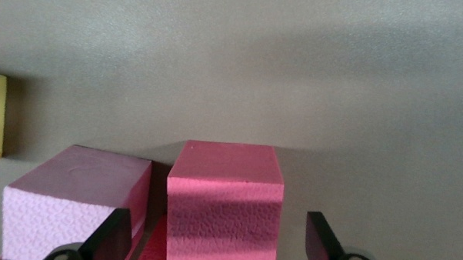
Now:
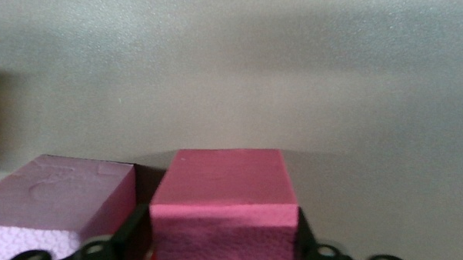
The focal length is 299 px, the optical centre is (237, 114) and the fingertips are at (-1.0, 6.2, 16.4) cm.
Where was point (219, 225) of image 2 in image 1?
[221, 197]
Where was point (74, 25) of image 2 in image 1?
[89, 37]
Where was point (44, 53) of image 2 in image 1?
[64, 60]
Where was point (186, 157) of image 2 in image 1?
[194, 146]
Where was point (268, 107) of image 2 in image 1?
[267, 110]
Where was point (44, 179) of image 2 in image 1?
[79, 165]
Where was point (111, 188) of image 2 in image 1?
[136, 178]
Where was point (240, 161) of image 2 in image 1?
[239, 152]
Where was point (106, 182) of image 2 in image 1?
[131, 173]
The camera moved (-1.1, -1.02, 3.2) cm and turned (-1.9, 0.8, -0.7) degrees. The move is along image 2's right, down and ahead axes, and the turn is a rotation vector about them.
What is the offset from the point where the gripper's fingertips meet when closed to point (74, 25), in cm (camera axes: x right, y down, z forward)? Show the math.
Same point in image 1: (89, 37)
Lens distortion: small
With the camera's turn undone = (89, 37) rotated by (1.9, -0.8, 0.7) degrees = (83, 24)
Shift in x = 83 - 74 = 9 px, too small to triangulate
Depth by eye ≈ 16.1 cm
Right of the camera = (x - centre x) * depth / focal length = (74 - 237) * 16.1 / 299 = -8.8 cm
Down from the camera = (y - centre y) * depth / focal length = (25 - 114) * 16.1 / 299 = -4.8 cm
Offset = (right, down, depth) - fingertips = (-8.8, -4.8, 16.1) - (-1.0, 6.2, 16.4) = (-7.8, -11.0, -0.3) cm
Would closing now pinch that exact spot? no
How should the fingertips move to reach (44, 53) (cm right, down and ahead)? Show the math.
Same point in image 1: (64, 60)
Lens distortion: small
With the camera's turn undone = (64, 60) rotated by (1.9, -0.8, 0.7) degrees = (58, 47)
Shift in x = 58 - 44 = 14 px
Pixels from centre = 58 - 237 = -179 px
Depth = (focal length * move right - pixels from centre * move ahead) / shift = (299 * (-1.1) - (-179) * 3.2) / 14 = (-328.9 - (-572.8)) / 14 = 243.9 / 14 = 17.4 cm
Right of the camera ≈ -11.4 cm
Down from the camera ≈ -3.6 cm
Offset = (right, down, depth) - fingertips = (-11.4, -3.6, 17.4) - (-1.0, 6.2, 16.4) = (-10.4, -9.8, 1.0) cm
Would closing now pinch that exact spot? no
